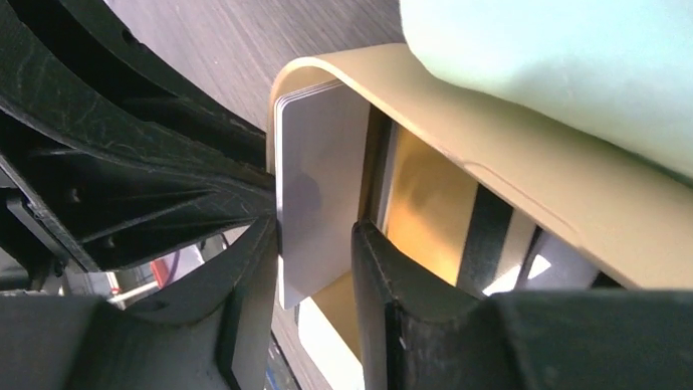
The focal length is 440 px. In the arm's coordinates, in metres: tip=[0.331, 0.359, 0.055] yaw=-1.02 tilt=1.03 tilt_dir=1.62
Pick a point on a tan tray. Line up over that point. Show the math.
Tan tray: pixel (660, 236)
Where the gripper would land: (365, 205)
Offset right in the image ≈ 0.087 m
Offset up in the image ≈ 0.036 m (as if seen from straight overhead; perspective puts the point's pixel below the landing spot)
Image right, in the arm's axes = (cos(yaw), sin(yaw)) = (cos(-1.02), sin(-1.02)) = (0.523, -0.852)
Image up, in the arm's axes = (-sin(yaw), cos(yaw)) = (0.852, 0.523)
Move = offset right × image right + offset up × image up = 0.087 × (0.523, -0.852) + 0.036 × (0.852, 0.523) = (0.076, -0.055) m
Goal = tip + move = (0.331, 0.359) + (0.076, -0.055) = (0.407, 0.304) m
Length of the move = √(0.076² + (-0.055)²) = 0.094 m
Lined up already (within 0.02 m)? 0.094 ≥ 0.02, so no
